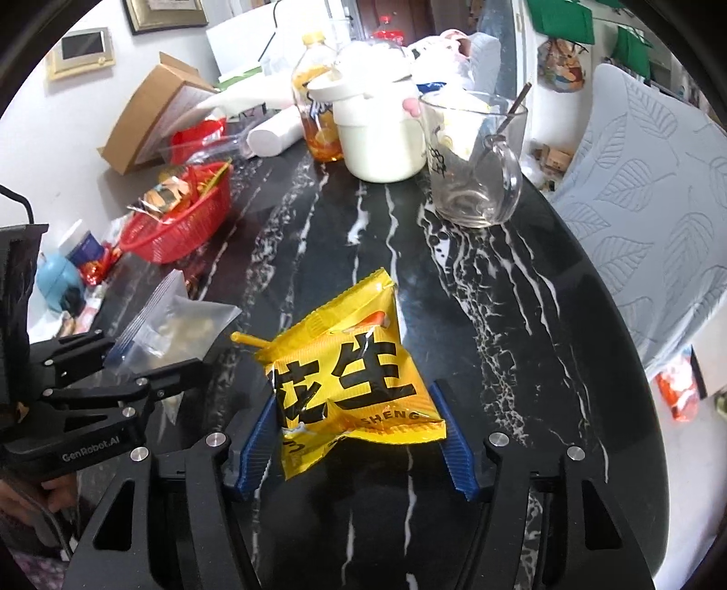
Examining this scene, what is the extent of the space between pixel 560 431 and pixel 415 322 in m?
0.12

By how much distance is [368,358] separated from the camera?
0.329 feet

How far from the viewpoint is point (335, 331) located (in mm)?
118

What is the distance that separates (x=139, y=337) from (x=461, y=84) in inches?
22.63

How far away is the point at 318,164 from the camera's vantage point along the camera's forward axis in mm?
365

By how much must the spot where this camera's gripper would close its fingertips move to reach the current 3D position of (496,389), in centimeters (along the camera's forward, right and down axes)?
(1.5, 7.9, 1.0)

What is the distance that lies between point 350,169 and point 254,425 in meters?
0.30

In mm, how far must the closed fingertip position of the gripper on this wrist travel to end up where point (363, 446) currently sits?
40

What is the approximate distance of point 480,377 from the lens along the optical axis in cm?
15.1

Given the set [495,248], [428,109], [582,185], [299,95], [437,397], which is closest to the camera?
[437,397]

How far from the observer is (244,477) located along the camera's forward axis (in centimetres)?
6.3

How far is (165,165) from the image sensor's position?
59.3 cm

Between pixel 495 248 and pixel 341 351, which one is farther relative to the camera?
pixel 495 248

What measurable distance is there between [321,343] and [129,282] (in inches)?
14.21

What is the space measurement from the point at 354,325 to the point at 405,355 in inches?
1.00

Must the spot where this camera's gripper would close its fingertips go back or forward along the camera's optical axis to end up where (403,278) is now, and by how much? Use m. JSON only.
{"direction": "forward", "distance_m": 0.077}

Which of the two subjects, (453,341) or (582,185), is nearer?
(453,341)

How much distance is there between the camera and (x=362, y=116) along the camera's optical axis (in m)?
0.22

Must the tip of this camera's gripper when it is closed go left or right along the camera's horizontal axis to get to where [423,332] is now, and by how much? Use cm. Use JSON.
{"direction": "right", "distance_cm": 4.1}

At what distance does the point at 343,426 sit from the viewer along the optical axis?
0.10 metres

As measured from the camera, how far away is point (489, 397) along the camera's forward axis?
5.60 inches

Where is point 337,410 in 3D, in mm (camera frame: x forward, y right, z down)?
(99, -8, 37)

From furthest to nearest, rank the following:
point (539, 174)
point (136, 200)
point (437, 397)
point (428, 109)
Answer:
point (539, 174)
point (136, 200)
point (428, 109)
point (437, 397)

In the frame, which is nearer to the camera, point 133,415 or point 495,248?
point 133,415

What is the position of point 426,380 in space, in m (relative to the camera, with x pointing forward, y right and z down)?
(0.157, 0.040, 0.041)

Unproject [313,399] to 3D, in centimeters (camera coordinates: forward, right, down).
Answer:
(10.1, -1.7, 3.4)

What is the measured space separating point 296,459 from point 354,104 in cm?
27.2
